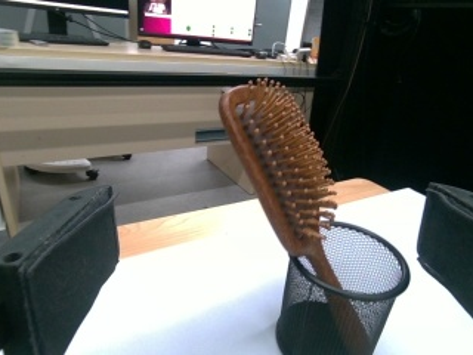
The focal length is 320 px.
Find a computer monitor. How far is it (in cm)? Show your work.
Position in the image: (192, 21)
Edge pixels: (138, 22), (254, 22)
Apparent size = 254 - 138 = 116 px
True size ~ 60.7 cm
Distance = focal length * true size / apparent size = 320 * 60.7 / 116 = 167.4 cm
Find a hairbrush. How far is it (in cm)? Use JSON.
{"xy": [275, 145], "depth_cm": 21.2}
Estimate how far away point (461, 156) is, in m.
1.196
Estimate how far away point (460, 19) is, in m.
1.139
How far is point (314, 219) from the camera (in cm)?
21.9
